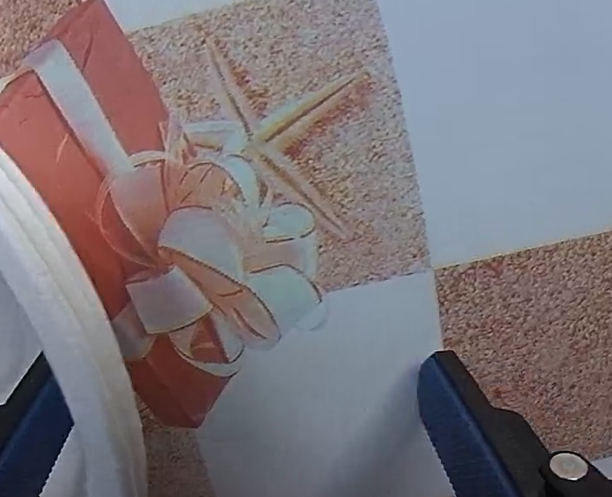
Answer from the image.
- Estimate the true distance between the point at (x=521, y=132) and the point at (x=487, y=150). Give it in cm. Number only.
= 0.9
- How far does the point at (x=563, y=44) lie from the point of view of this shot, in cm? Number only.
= 10.2
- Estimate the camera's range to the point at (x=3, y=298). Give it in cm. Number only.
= 12.1
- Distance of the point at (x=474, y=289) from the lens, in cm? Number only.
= 11.6
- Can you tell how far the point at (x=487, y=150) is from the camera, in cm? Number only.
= 10.9
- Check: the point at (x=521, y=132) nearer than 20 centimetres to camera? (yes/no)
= yes
